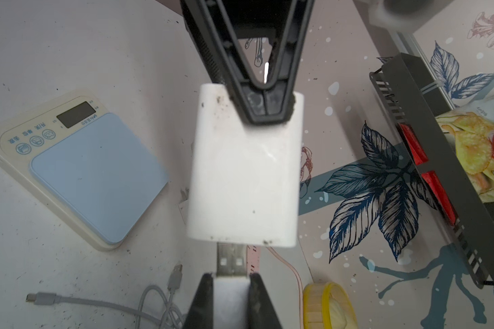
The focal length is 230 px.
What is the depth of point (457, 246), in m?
0.387
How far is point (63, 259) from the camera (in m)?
0.249
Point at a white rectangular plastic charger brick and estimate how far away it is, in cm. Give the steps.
Pixel: (244, 190)
Opposite edges: (192, 161), (299, 169)
Apparent span = √((299 - 192)² + (169 - 161)²) = 107 px
Physical span ≈ 4.2 cm
Distance = focal length · physical span / apparent span = 230 · 4.2 / 107 = 9.0 cm
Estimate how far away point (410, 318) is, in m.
0.554
